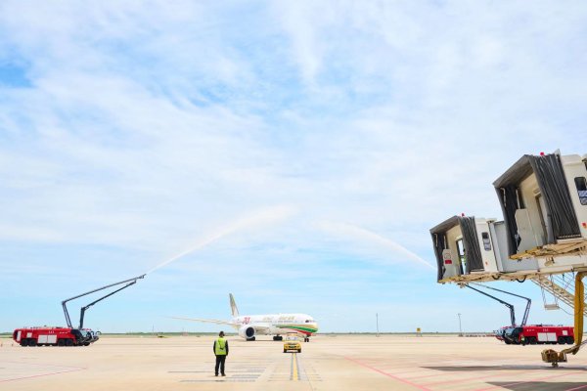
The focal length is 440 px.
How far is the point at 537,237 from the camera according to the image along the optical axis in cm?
1855

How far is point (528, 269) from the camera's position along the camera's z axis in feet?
89.7

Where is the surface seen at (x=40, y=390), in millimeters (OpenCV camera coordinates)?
(-9014, 6956, 15594)

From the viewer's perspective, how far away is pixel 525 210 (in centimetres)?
1900

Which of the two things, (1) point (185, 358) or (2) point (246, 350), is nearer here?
(1) point (185, 358)

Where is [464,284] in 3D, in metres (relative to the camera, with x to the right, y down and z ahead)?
(11.80, 6.19, 30.23)

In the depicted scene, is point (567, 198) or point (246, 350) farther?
point (246, 350)

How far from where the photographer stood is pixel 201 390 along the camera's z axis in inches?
623

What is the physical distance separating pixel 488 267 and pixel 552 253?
7890 mm

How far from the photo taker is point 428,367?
1027 inches

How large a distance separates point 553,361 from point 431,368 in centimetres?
706

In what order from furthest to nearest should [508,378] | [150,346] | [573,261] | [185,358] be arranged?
[150,346] > [185,358] > [573,261] > [508,378]

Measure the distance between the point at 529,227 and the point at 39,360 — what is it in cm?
3442

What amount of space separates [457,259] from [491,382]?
11958 millimetres

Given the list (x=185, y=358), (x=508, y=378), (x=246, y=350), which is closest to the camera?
(x=508, y=378)

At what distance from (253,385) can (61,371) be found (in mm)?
12655

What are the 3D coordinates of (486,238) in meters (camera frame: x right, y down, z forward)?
(11.79, 2.60, 26.70)

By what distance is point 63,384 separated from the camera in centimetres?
1758

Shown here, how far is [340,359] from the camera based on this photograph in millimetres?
32844

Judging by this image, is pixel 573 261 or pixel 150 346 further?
pixel 150 346

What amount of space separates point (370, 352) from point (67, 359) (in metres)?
26.7

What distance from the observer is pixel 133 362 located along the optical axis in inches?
1218

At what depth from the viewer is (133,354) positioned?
134 feet
